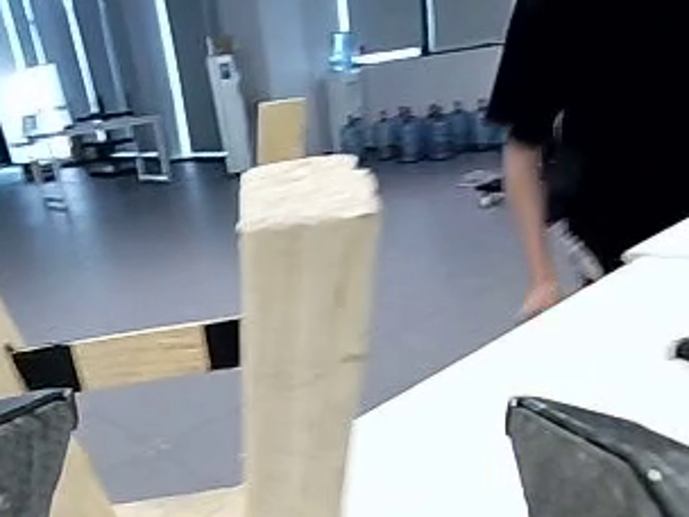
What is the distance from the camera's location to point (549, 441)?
0.279ft

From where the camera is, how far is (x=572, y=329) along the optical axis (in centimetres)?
63.8

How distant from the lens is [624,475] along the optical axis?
0.068 metres

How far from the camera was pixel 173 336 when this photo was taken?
321 mm

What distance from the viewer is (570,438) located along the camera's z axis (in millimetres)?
80

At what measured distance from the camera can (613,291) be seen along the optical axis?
28.51 inches

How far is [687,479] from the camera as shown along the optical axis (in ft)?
0.213

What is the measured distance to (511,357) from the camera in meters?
0.588

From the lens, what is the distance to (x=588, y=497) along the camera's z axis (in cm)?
7.3
